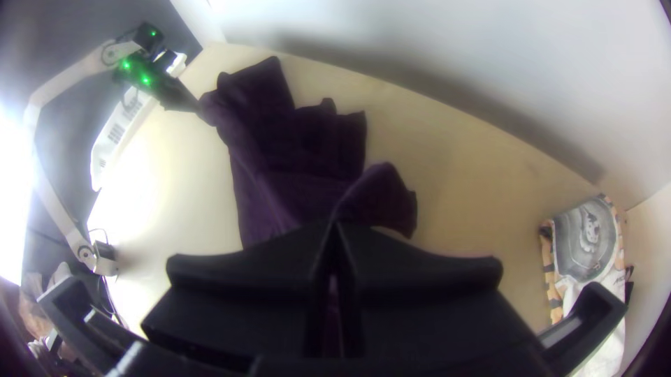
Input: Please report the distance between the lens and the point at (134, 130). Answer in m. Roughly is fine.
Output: 0.53 m.
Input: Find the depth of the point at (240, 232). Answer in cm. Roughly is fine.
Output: 32 cm.
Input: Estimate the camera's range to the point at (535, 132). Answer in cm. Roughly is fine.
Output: 45 cm.
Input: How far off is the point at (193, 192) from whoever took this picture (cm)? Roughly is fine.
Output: 39 cm.
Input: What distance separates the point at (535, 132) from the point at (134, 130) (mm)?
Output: 1123 mm.
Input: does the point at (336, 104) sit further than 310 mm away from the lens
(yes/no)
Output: Yes.
